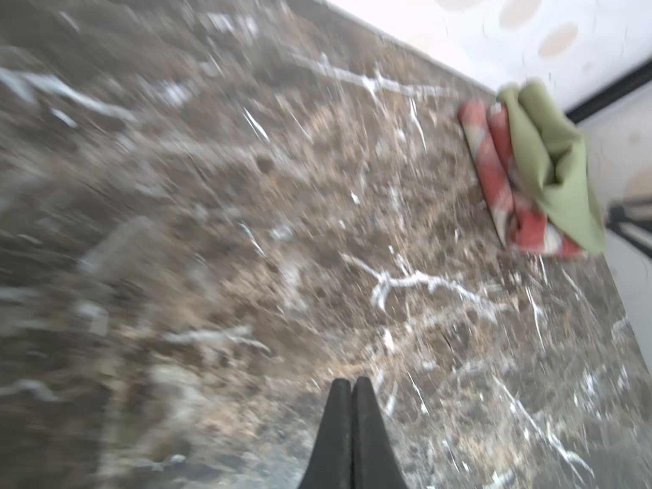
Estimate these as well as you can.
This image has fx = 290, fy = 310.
Query: To get my fingers lined up with the cloth near <527, 232>, which way and how far do I move sideways? Answer in centimeters.
Result: right 21.5
Query: Looking down the gripper's axis, how far ahead of the tips is the cloth near <527, 232>? Answer in centimeters. Just the number.
Result: 24.1
